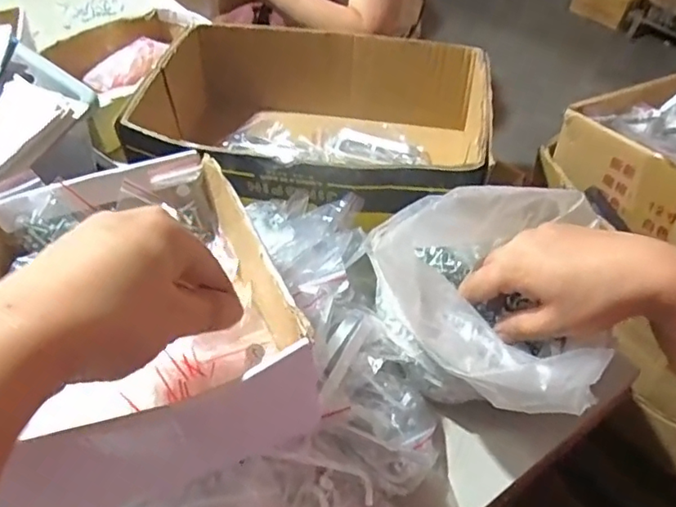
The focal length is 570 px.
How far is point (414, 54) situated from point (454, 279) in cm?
31.2

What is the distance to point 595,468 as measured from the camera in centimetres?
70.3

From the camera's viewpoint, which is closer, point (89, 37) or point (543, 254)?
point (543, 254)

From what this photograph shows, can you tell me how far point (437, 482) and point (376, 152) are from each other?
36.5cm

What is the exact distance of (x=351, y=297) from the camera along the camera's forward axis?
0.49 m

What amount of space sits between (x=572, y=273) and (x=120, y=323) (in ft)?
0.86

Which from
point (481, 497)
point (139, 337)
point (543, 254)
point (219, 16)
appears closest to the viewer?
point (139, 337)

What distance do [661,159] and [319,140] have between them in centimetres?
35.2

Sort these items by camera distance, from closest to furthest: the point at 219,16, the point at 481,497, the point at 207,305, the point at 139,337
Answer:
the point at 139,337, the point at 207,305, the point at 481,497, the point at 219,16

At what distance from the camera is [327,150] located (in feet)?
2.12

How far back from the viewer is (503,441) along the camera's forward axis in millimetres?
426

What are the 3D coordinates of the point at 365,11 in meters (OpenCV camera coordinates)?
(0.047, -0.407, 0.953)

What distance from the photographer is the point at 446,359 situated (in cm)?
35.9

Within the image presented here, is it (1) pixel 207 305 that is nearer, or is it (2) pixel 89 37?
(1) pixel 207 305

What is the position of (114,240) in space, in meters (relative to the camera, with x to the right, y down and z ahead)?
(-0.089, -0.005, 0.226)

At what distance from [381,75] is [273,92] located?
0.14m

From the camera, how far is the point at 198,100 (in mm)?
707

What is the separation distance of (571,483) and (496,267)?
47.6 cm

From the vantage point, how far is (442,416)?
44.3cm

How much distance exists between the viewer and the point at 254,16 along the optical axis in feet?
4.14

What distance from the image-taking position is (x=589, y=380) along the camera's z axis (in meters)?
0.35

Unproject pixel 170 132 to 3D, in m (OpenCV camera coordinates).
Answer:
(-0.184, -0.132, 0.624)

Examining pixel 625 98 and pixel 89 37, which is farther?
pixel 89 37
